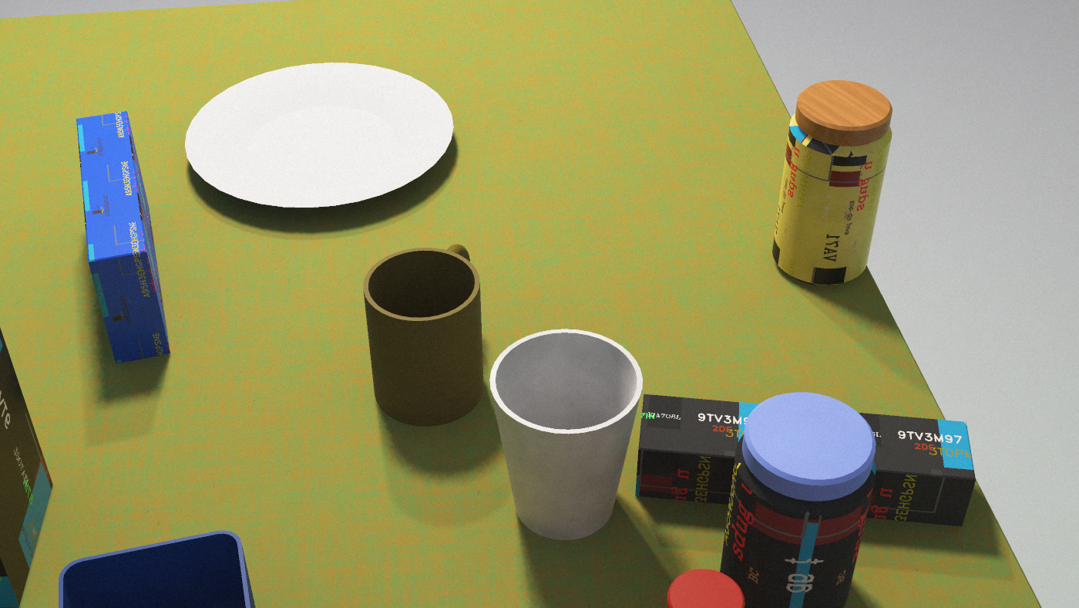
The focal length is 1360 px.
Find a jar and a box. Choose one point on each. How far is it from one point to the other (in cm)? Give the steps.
Jar: at (831, 181), depth ≈ 88.7 cm
Box: at (120, 238), depth ≈ 85.0 cm
Difference in the image plane ≈ 45.5 cm
Depth difference = 88.7 − 85.0 = 3.7 cm
Straight-line distance = √(difference in the image plane² + depth difference²) = √(45.5² + 3.7²) = 45.7 cm
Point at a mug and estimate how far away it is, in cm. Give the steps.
Pixel: (425, 350)
Opposite edges: (417, 248), (436, 425)
Size in pixels = √((436 − 417)² + (425 − 248)²) = 178 px
True size ≈ 11.0 cm
Depth = focal length × true size / size in pixels = 1360 × 11.0 / 178 = 84.0 cm
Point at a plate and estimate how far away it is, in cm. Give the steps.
Pixel: (319, 135)
Opposite edges: (185, 144), (452, 125)
Size in pixels = √((452 − 185)² + (144 − 125)²) = 268 px
True size ≈ 20.8 cm
Depth = focal length × true size / size in pixels = 1360 × 20.8 / 268 = 105.6 cm
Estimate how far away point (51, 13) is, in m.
2.835
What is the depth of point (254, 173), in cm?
104.8
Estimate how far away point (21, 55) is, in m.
1.196
